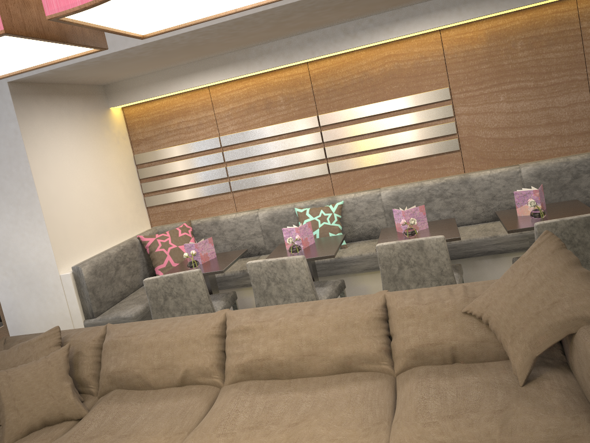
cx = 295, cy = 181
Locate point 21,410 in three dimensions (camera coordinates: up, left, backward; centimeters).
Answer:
(-102, 122, -228)

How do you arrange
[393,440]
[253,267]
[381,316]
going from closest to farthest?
[393,440]
[381,316]
[253,267]

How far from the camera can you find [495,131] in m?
3.97

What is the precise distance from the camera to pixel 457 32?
154 inches

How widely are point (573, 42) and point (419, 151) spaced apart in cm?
135

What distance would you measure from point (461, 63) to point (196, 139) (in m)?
2.32

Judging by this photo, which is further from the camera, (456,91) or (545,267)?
(456,91)

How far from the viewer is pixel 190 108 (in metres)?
4.53

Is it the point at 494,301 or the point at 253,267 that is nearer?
the point at 494,301

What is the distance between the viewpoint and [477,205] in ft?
12.8

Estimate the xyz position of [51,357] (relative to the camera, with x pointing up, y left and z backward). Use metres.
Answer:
(-0.85, 1.17, -2.46)

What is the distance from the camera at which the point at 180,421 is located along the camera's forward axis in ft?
6.98

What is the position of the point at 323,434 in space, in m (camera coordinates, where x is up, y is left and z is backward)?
(-0.91, -0.10, -1.84)

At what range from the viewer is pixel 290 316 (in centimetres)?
234

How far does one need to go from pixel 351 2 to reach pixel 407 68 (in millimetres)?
995

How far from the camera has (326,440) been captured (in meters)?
1.81

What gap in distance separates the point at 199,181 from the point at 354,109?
1.54 meters

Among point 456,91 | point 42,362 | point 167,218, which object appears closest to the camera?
point 42,362

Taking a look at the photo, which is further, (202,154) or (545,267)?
(202,154)

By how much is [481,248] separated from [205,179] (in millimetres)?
2393

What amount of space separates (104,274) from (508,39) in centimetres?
349

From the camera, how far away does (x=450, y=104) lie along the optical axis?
401cm

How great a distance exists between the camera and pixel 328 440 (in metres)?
1.81
